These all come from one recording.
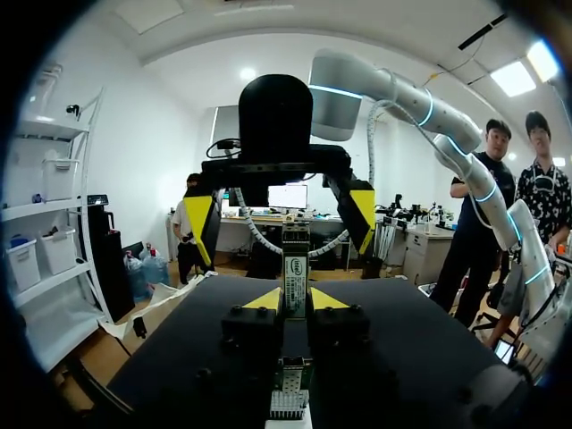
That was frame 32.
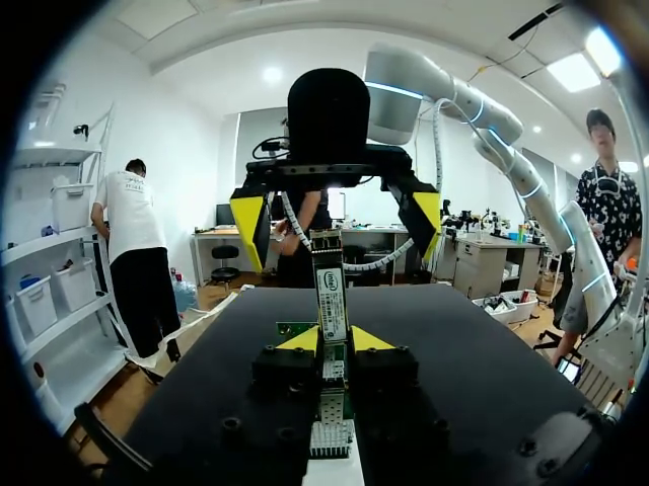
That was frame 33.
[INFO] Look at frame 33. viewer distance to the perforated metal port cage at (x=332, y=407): 0.11 metres
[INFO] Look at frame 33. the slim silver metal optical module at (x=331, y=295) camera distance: 0.10 metres
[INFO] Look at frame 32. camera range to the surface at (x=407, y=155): 2.60 metres
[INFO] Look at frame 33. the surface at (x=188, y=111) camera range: 1.82 metres
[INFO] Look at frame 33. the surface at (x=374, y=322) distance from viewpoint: 0.46 metres
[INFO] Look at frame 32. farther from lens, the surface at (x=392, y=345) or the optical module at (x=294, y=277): The surface at (x=392, y=345)
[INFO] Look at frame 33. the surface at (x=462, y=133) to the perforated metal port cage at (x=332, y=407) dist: 3.63 metres
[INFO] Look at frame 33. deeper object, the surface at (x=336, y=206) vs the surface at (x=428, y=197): The surface at (x=336, y=206)
